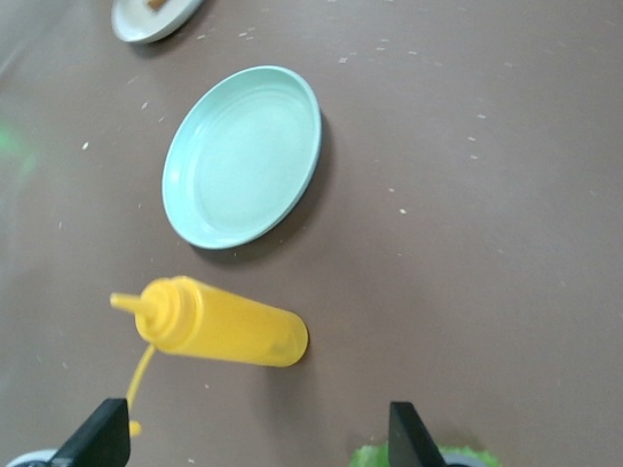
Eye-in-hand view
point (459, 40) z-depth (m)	0.39
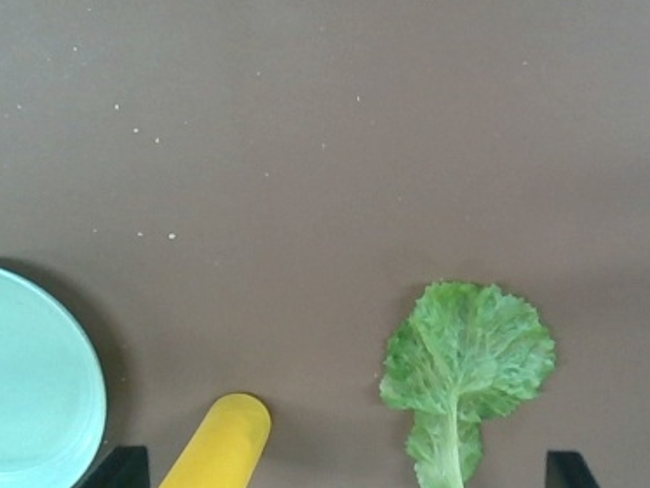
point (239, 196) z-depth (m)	0.48
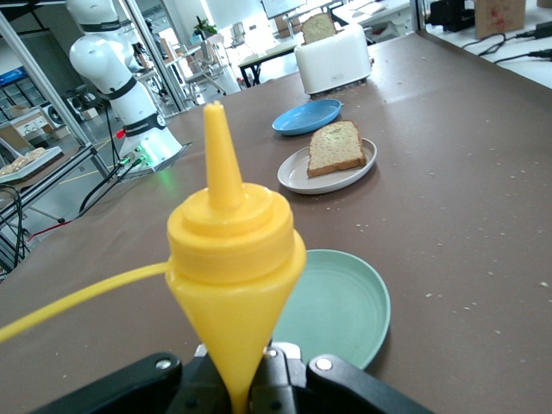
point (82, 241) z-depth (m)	0.79
